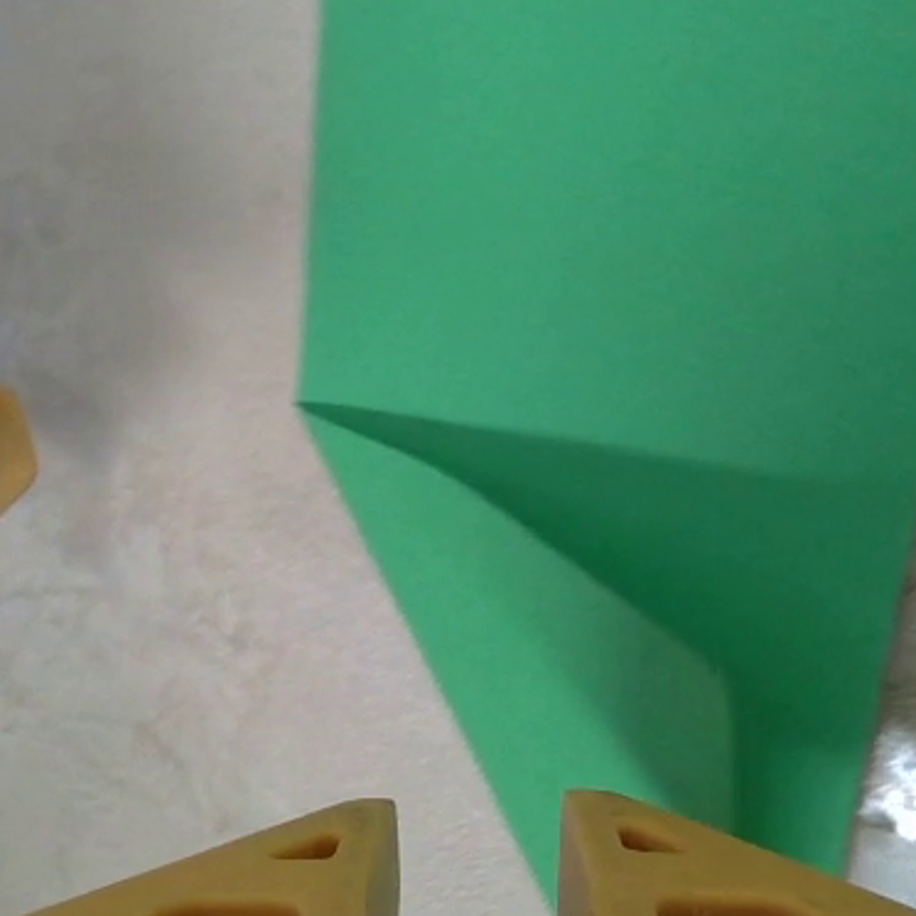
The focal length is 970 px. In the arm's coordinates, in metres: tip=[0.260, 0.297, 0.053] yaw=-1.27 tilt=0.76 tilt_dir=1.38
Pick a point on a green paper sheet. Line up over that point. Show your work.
Green paper sheet: pixel (654, 178)
Spot straight below the gripper: (680, 723)
Offset right in the image ≈ -0.003 m
Offset up in the image ≈ 0.067 m
Image right, in the arm's axes = (cos(yaw), sin(yaw)) = (cos(-1.27), sin(-1.27)) = (0.296, -0.955)
Image up, in the arm's axes = (-sin(yaw), cos(yaw)) = (0.955, 0.296)
Move = offset right · image right + offset up · image up = -0.003 · (0.296, -0.955) + 0.067 · (0.955, 0.296) = (0.063, 0.023) m
Goal = tip + move = (0.260, 0.297) + (0.063, 0.023) = (0.323, 0.320) m
Distance to move = √(0.063² + 0.023²) = 0.067 m
Already lined up (within 0.02 m)? 0.067 ≥ 0.02, so no
